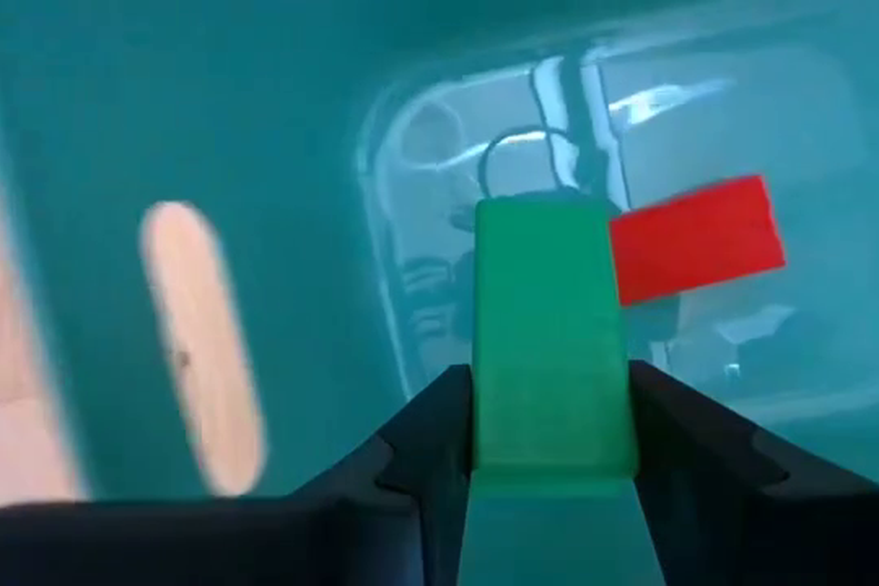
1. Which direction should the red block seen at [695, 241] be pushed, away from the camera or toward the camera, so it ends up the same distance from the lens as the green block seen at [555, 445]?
toward the camera
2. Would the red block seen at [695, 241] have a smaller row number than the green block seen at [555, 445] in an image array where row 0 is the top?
yes
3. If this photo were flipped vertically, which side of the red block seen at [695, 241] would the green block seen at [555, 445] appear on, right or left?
left
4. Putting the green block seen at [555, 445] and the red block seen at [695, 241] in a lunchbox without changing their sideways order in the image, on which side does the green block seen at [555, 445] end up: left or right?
left
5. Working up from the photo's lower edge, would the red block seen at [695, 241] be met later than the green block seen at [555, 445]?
yes
